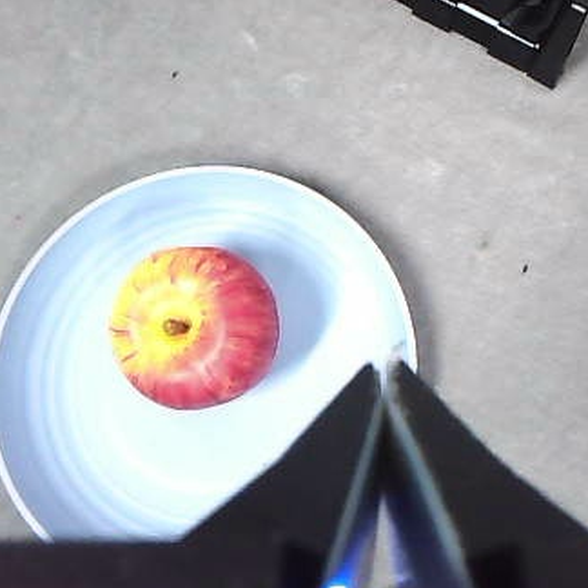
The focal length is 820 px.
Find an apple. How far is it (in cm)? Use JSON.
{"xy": [195, 329], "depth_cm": 35.3}
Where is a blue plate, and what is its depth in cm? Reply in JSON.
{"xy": [97, 463], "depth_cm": 39.0}
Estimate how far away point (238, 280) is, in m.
0.366
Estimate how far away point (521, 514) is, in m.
0.084
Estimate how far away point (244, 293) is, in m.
0.364
